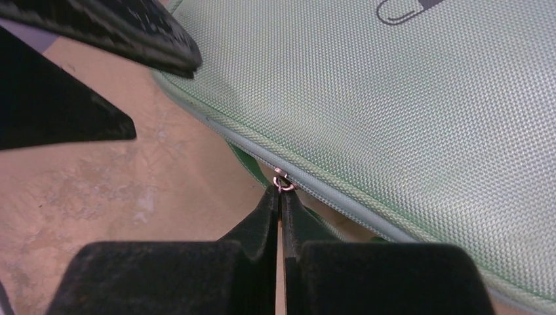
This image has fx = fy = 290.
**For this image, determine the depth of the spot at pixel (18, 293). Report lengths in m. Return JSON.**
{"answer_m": 0.249}

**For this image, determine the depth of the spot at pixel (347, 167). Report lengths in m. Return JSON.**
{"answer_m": 0.118}

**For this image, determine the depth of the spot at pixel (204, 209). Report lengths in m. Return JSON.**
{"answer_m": 0.229}

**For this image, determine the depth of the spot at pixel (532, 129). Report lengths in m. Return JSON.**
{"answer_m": 0.106}

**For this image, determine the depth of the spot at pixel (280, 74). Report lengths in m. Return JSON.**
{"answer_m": 0.140}

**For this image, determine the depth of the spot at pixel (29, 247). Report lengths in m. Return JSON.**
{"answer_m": 0.258}

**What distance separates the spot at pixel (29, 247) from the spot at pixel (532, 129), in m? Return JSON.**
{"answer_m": 0.371}

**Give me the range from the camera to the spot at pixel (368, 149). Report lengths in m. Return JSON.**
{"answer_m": 0.118}

